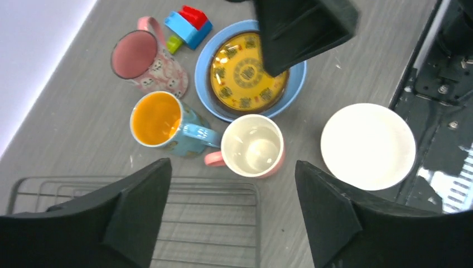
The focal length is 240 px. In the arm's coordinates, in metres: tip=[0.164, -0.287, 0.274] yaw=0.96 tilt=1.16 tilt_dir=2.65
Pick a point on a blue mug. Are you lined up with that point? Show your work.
Blue mug: at (183, 128)
Going straight down, the gripper lands at: (277, 188)
Gap right in the picture ≈ -0.116 m
Gap up in the picture ≈ 0.077 m
Picture right, in the arm's axes = (cos(yaw), sin(yaw)) = (cos(0.96), sin(0.96)) = (0.574, 0.819)
Picture up, in the arm's axes = (-sin(yaw), cos(yaw)) = (-0.819, 0.574)
Move = gap right · picture right + gap up · picture up = -0.116 · (0.574, 0.819) + 0.077 · (-0.819, 0.574) = (-0.130, -0.051) m
Goal = tip + move = (0.164, -0.287) + (-0.130, -0.051) = (0.034, -0.338) m
Length of the move = √((-0.130)² + (-0.051)²) = 0.140 m
Lined up (within 0.02 m)? 0.140 ≥ 0.02, so no
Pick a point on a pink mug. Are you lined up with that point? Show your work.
Pink mug: at (145, 64)
Going straight down, the gripper lands at: (277, 188)
Gap right in the picture ≈ -0.183 m
Gap up in the picture ≈ 0.184 m
Picture right, in the arm's axes = (cos(yaw), sin(yaw)) = (cos(0.96), sin(0.96)) = (0.574, 0.819)
Picture up, in the arm's axes = (-sin(yaw), cos(yaw)) = (-0.819, 0.574)
Move = gap right · picture right + gap up · picture up = -0.183 · (0.574, 0.819) + 0.184 · (-0.819, 0.574) = (-0.256, -0.044) m
Goal = tip + move = (0.164, -0.287) + (-0.256, -0.044) = (-0.092, -0.331) m
Length of the move = √((-0.256)² + (-0.044)²) = 0.260 m
Lined up (within 0.02 m)? 0.260 ≥ 0.02, so no
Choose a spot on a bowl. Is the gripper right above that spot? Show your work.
Bowl: at (245, 26)
Going straight down, the gripper lands at: (277, 188)
Gap right in the picture ≈ -0.041 m
Gap up in the picture ≈ 0.291 m
Picture right, in the arm's axes = (cos(yaw), sin(yaw)) = (cos(0.96), sin(0.96)) = (0.574, 0.819)
Picture up, in the arm's axes = (-sin(yaw), cos(yaw)) = (-0.819, 0.574)
Move = gap right · picture right + gap up · picture up = -0.041 · (0.574, 0.819) + 0.291 · (-0.819, 0.574) = (-0.262, 0.133) m
Goal = tip + move = (0.164, -0.287) + (-0.262, 0.133) = (-0.098, -0.154) m
Length of the move = √((-0.262)² + 0.133²) = 0.294 m
Lined up (within 0.02 m)? 0.294 ≥ 0.02, so no
